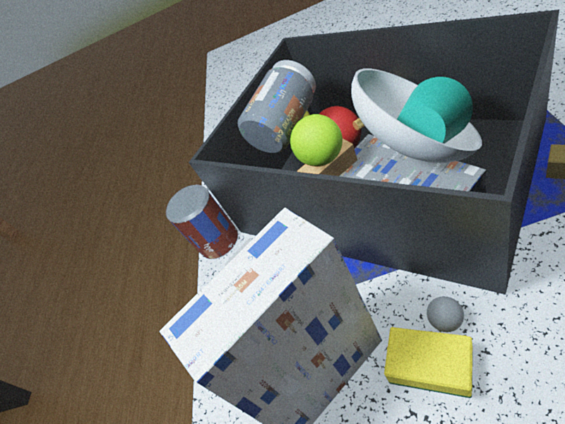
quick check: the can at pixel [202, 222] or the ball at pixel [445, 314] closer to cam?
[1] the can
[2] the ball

2

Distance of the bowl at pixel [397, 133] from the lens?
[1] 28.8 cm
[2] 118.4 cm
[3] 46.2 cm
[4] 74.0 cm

3

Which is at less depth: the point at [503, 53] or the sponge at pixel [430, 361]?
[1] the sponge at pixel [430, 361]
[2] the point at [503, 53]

1

